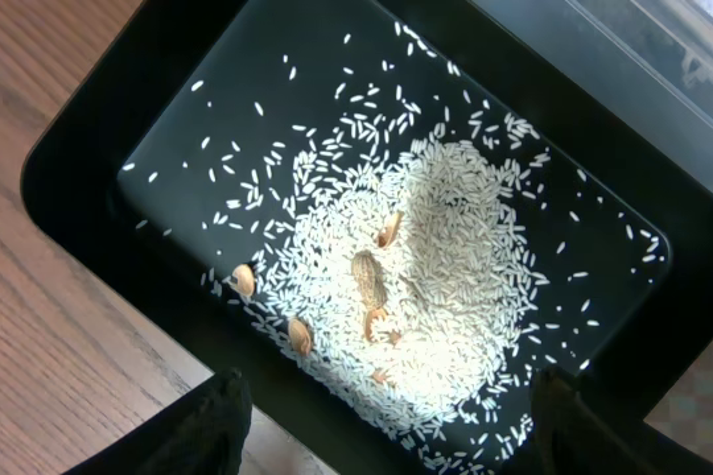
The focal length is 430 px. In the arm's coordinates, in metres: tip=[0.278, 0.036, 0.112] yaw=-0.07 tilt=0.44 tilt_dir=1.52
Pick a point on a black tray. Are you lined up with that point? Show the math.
Black tray: pixel (81, 173)
Where the gripper would land: (385, 303)
Gap right in the picture ~ -0.145 m
Gap up in the picture ~ 0.061 m
Picture right, in the arm's axes = (cos(yaw), sin(yaw)) = (cos(-0.07), sin(-0.07)) = (0.998, -0.070)
Picture up, in the arm's axes = (-sin(yaw), cos(yaw)) = (0.070, 0.998)
Move = gap right * picture right + gap up * picture up = -0.145 * (0.998, -0.070) + 0.061 * (0.070, 0.998) = (-0.140, 0.071) m
Goal = tip + move = (0.278, 0.036) + (-0.140, 0.071) = (0.138, 0.107) m
Length of the move = sqrt((-0.140)**2 + 0.071**2) = 0.157 m
Lined up (within 0.02 m)? 0.157 >= 0.02, so no
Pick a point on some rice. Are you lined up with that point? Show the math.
Rice: pixel (423, 265)
Where the gripper would land: (385, 303)
Gap right in the picture ~ 0.019 m
Gap up in the picture ~ 0.018 m
Picture right, in the arm's axes = (cos(yaw), sin(yaw)) = (cos(-0.07), sin(-0.07)) = (0.998, -0.070)
Picture up, in the arm's axes = (-sin(yaw), cos(yaw)) = (0.070, 0.998)
Move = gap right * picture right + gap up * picture up = 0.019 * (0.998, -0.070) + 0.018 * (0.070, 0.998) = (0.020, 0.017) m
Goal = tip + move = (0.278, 0.036) + (0.020, 0.017) = (0.298, 0.053) m
Length of the move = sqrt(0.020**2 + 0.017**2) = 0.026 m
Lined up (within 0.02 m)? 0.026 >= 0.02, so no
